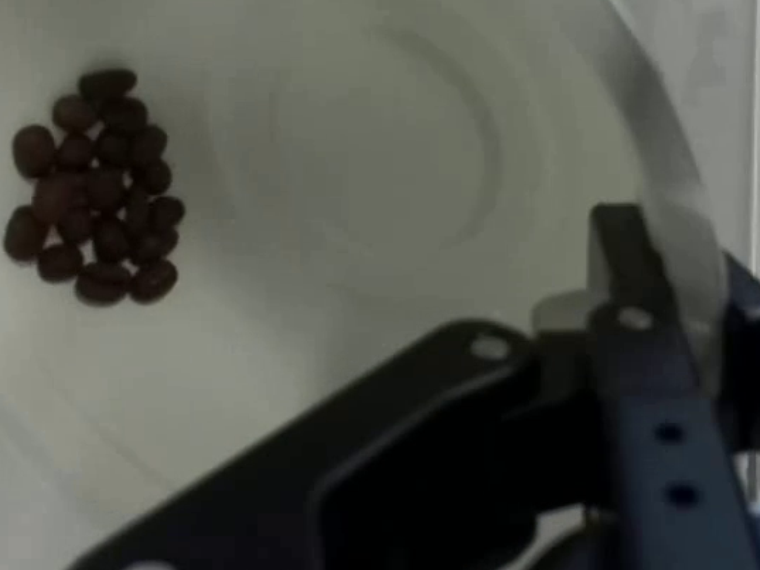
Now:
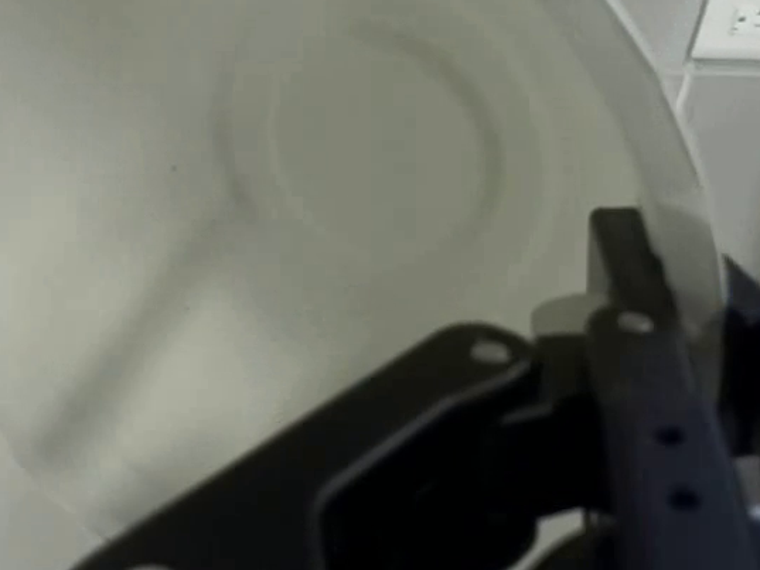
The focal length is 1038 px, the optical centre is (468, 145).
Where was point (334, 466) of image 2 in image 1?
on the gripper
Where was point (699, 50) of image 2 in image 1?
out of view
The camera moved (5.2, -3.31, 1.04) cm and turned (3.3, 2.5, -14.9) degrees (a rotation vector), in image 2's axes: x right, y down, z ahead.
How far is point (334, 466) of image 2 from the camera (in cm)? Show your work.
Same point in image 1: it moves with the camera, so can't triangulate
Depth ≈ 10.1 cm
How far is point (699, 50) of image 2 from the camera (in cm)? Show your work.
Same point in image 1: out of view, so can't triangulate
Depth ≈ 71.9 cm
